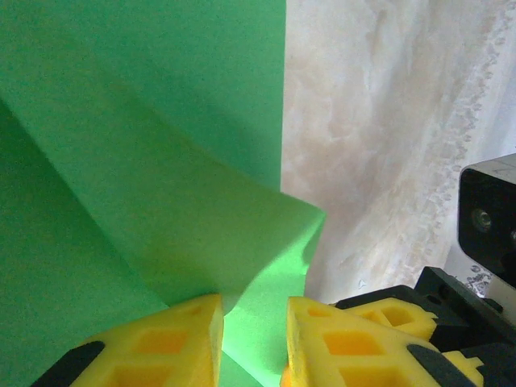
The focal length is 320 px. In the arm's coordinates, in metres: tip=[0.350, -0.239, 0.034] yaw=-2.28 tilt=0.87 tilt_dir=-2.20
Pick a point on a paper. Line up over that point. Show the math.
Paper: at (145, 161)
Spot straight below the gripper: (245, 305)
Offset right in the image: about -0.024 m
Offset up in the image: about 0.049 m
Image right, in the arm's axes = (cos(yaw), sin(yaw)) = (cos(-2.28), sin(-2.28)) = (-0.651, -0.759)
Image up, in the arm's axes = (-sin(yaw), cos(yaw)) = (0.759, -0.651)
Move = offset right * image right + offset up * image up = -0.024 * (-0.651, -0.759) + 0.049 * (0.759, -0.651) = (0.053, -0.014) m
Goal = tip + move = (0.350, -0.239) + (0.053, -0.014) = (0.403, -0.253) m
Distance to move = sqrt(0.053^2 + (-0.014)^2) = 0.055 m
Already lined up (within 0.02 m)? 0.055 >= 0.02, so no
